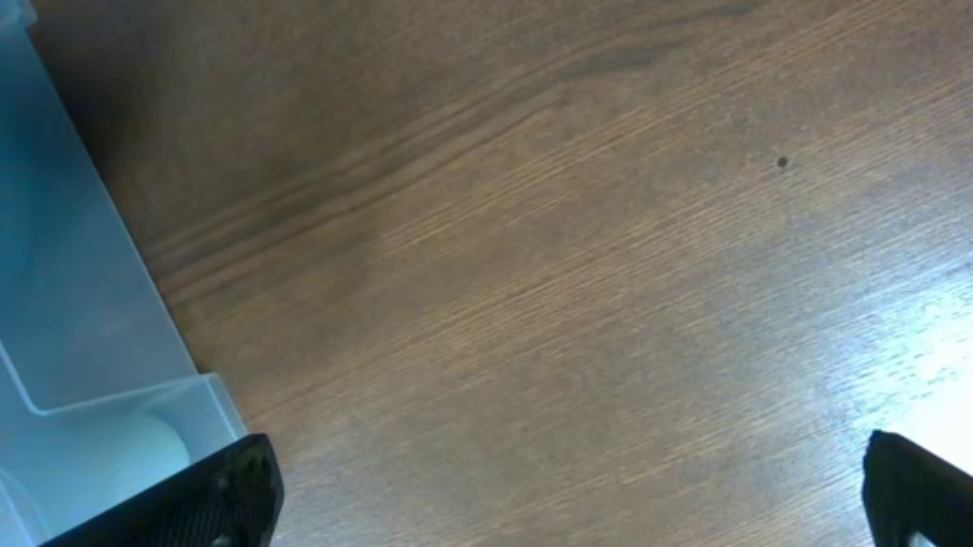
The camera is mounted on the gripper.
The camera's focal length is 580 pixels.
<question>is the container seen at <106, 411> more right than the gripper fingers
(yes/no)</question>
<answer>No</answer>
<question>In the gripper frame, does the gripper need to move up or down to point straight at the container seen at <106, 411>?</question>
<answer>It's down in the gripper's frame.</answer>
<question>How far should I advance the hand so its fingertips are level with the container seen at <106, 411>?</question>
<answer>13 cm ahead.</answer>
